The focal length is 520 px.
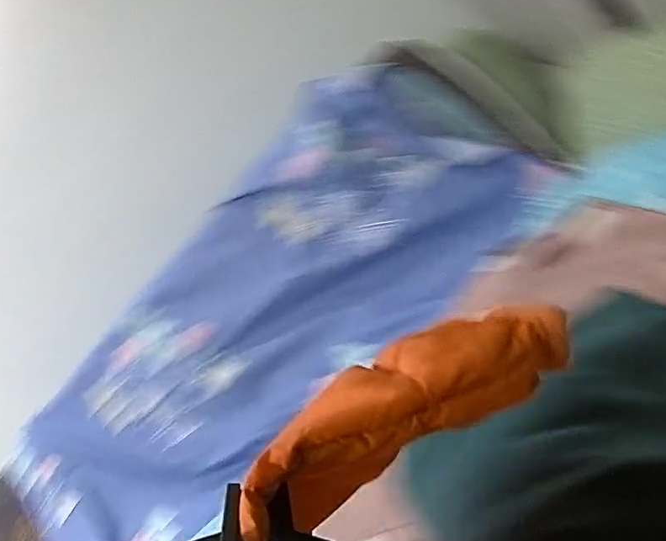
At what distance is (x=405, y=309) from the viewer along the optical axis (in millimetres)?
993

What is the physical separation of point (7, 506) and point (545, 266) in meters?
1.42

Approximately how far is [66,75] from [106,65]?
110 mm

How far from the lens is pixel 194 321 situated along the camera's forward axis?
1.08 metres

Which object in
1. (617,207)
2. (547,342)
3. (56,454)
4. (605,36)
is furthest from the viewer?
(56,454)

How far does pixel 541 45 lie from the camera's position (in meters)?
1.12

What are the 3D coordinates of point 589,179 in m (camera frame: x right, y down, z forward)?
(0.411, -0.160, 0.753)

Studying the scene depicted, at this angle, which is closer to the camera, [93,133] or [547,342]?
[547,342]

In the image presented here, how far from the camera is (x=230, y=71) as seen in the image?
120.8cm

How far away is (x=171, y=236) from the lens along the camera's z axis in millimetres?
1210

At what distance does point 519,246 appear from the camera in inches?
30.01

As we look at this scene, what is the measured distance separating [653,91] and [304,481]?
82.4cm

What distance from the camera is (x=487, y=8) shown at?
45.94 inches

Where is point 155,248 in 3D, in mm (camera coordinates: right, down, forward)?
(-424, -61, 1209)

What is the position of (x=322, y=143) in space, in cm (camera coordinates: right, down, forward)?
(-1.7, -26.6, 106.4)

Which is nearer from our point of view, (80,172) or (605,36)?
(605,36)

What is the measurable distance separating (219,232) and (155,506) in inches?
25.11

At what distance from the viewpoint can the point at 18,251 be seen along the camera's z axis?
46.93 inches

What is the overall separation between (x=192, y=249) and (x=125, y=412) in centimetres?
40.6

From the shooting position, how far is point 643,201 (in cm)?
58.5

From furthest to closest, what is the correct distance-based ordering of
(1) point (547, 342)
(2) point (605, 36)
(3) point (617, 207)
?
(2) point (605, 36) > (3) point (617, 207) > (1) point (547, 342)

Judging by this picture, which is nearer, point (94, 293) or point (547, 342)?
point (547, 342)

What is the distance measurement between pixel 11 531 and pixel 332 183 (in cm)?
125.6
